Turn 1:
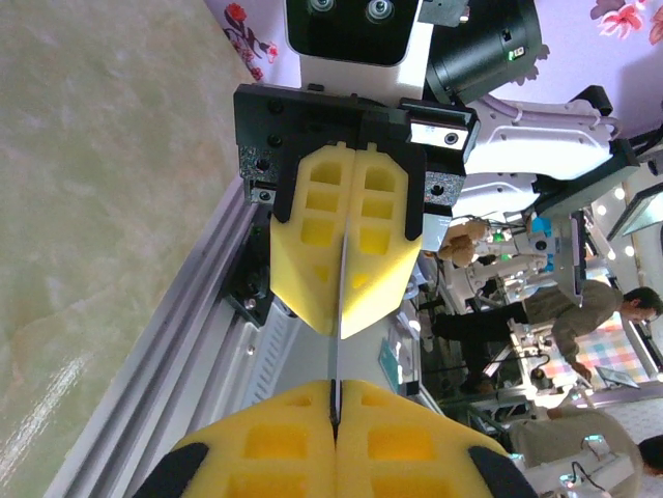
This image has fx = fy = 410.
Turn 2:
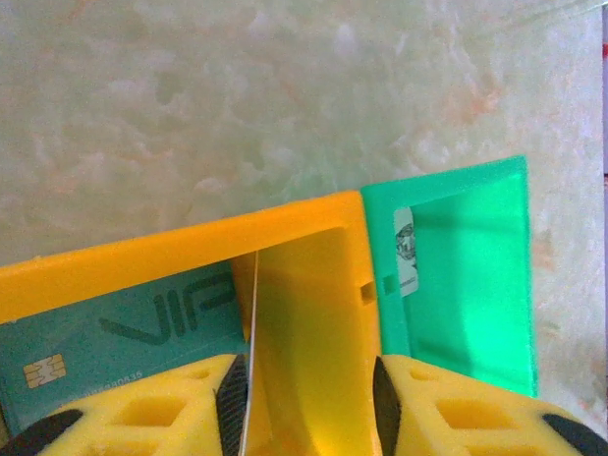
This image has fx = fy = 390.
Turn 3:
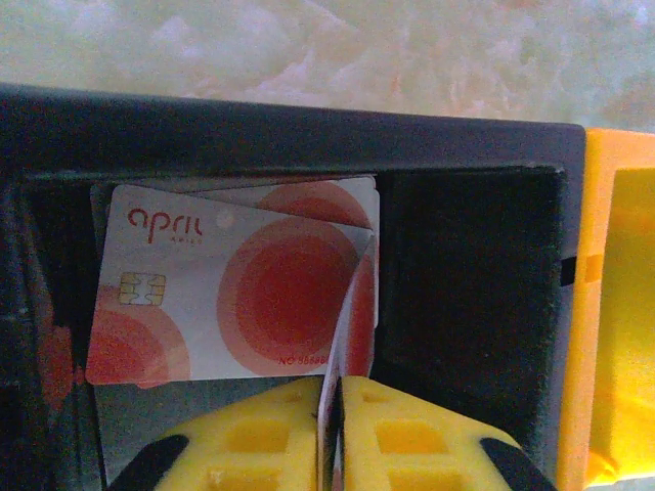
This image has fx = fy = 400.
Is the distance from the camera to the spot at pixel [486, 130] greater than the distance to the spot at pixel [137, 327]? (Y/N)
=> N.
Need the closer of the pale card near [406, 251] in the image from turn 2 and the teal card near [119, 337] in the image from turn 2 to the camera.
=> The teal card, I think.
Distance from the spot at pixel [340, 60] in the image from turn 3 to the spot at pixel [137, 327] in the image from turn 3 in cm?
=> About 11.2 cm apart.
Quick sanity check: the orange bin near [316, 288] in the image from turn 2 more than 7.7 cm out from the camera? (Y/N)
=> Y.
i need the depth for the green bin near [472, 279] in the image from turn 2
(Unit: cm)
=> Depth: 22.6 cm.
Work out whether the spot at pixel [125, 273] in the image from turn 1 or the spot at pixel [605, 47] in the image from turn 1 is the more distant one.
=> The more distant is the spot at pixel [605, 47] in the image from turn 1.
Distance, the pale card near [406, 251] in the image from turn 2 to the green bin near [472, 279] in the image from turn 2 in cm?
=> It comes to 4.2 cm.
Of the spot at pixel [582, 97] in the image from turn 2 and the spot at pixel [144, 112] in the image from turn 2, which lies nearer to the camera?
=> The spot at pixel [144, 112] in the image from turn 2 sits closer.
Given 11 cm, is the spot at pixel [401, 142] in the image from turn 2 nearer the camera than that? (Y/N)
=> N.
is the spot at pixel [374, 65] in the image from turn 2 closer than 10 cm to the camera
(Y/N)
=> N.
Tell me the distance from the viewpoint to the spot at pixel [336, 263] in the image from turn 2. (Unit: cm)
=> I'd say 13.1 cm.
